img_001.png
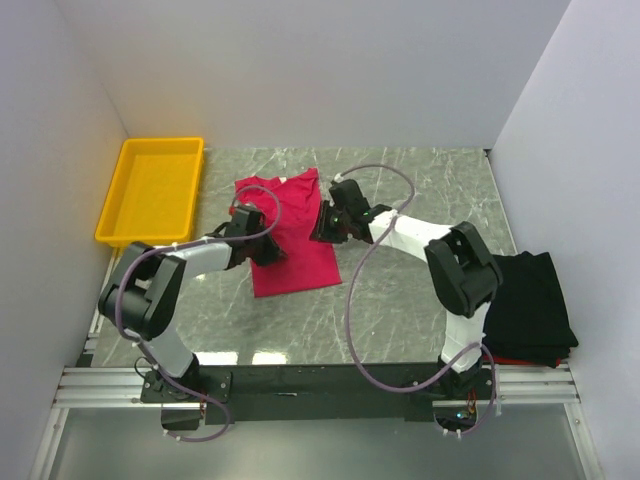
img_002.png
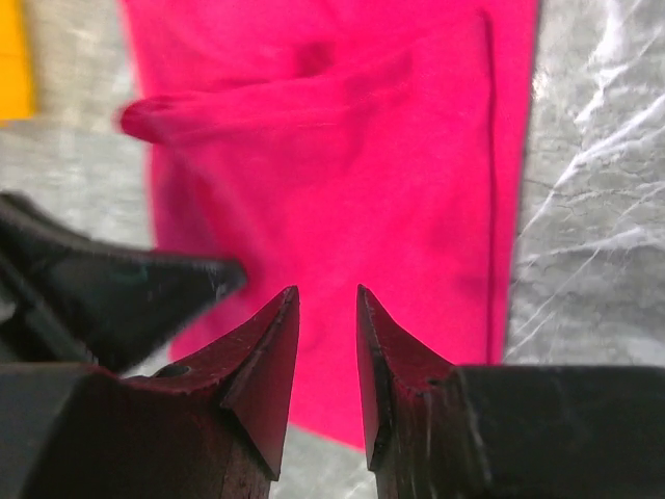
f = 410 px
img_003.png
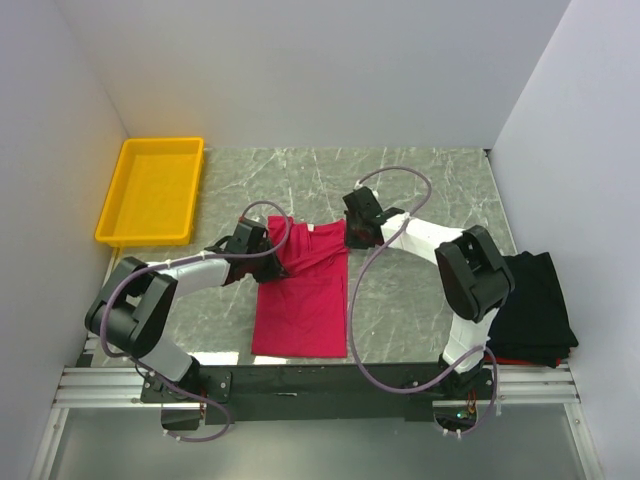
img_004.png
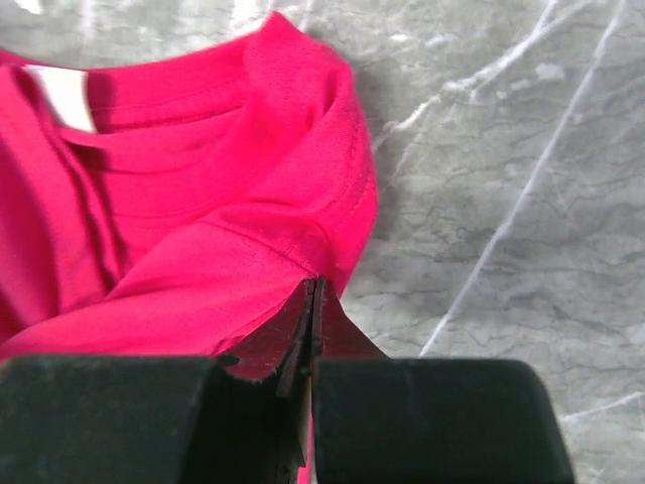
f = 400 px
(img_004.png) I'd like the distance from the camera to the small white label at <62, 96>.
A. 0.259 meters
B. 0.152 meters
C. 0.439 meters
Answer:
B
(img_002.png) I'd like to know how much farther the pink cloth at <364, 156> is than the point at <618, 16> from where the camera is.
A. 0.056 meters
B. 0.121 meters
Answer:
A
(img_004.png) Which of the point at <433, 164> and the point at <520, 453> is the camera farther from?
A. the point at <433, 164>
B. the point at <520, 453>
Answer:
A
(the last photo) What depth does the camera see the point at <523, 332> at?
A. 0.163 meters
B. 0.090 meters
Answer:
A
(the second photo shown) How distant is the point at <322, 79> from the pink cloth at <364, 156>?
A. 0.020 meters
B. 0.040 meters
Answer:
B
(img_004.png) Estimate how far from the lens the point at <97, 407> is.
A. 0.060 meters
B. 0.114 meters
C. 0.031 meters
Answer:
C
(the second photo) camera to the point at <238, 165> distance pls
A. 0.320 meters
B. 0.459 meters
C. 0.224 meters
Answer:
C
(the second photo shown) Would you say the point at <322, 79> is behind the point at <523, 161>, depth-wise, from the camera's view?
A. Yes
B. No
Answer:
A
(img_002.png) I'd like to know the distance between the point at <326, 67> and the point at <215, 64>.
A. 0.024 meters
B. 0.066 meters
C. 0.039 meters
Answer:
B
